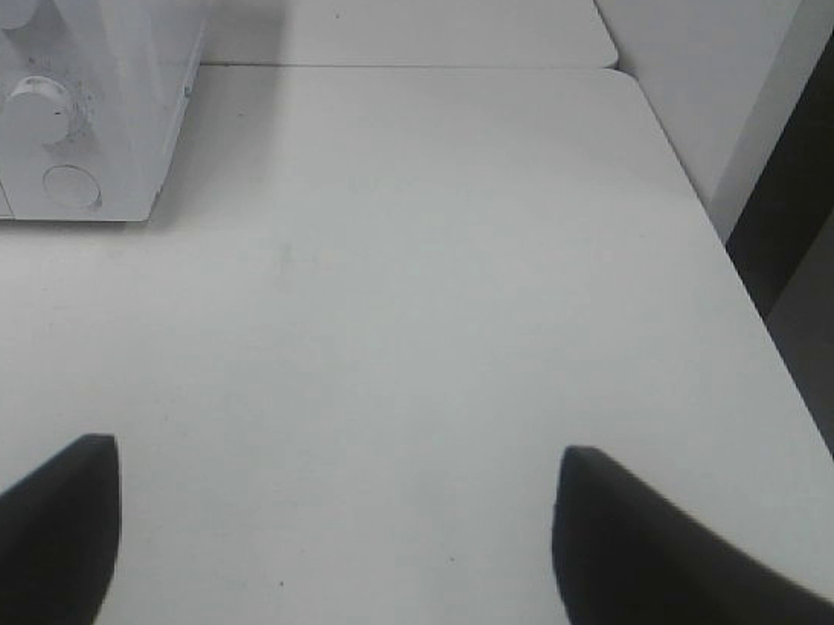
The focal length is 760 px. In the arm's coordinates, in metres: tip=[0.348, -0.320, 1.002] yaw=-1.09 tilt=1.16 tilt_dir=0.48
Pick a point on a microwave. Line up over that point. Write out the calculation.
Microwave: at (26, 80)
Spot straight below the gripper: below the image
Gap right in the image ≈ -0.177 m
Gap up in the image ≈ 0.339 m
Image right, in the arm's axes = (cos(yaw), sin(yaw)) = (cos(-1.09), sin(-1.09)) = (0.462, -0.887)
Image up, in the arm's axes = (-sin(yaw), cos(yaw)) = (0.887, 0.462)
Move = gap right × image right + gap up × image up = -0.177 × (0.462, -0.887) + 0.339 × (0.887, 0.462) = (0.219, 0.314) m
New position = tip + move = (0.348, -0.320) + (0.219, 0.314) = (0.567, -0.006) m
Length of the move = √(0.219² + 0.314²) = 0.383 m
Already lined up (within 0.02 m)? 0.383 ≥ 0.02, so no
